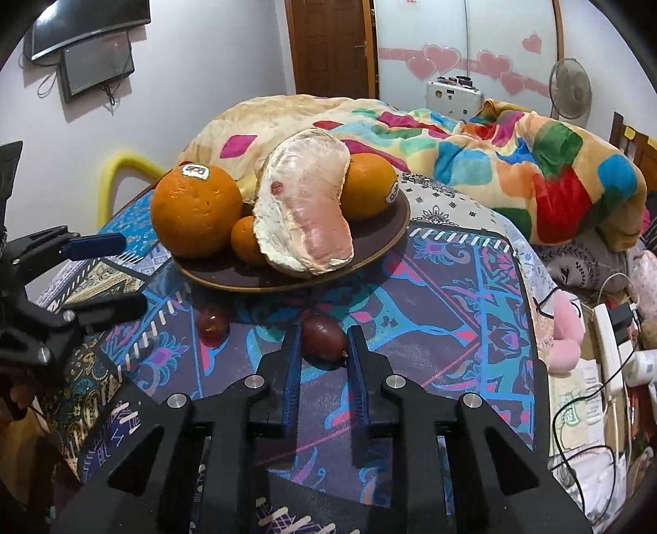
From where the camera stands, is the brown plate at (382, 242) or the colourful blanket at (492, 156) closer? Tell me briefly. -> Closer: the brown plate
The dark red grape at (322, 337) and the surface at (196, 407): which of them is farther from the lens? Answer in a sentence. -> The dark red grape at (322, 337) is the more distant one.
depth of the surface at (273, 87) relative to the surface at (384, 240), how much more
Answer in a sentence. -> The surface at (273, 87) is farther by 72.4 in.
Measure the brown plate at (382, 242) to the surface at (458, 226), straight line. Tell me briefly. -> Best guess: 3.6 in.
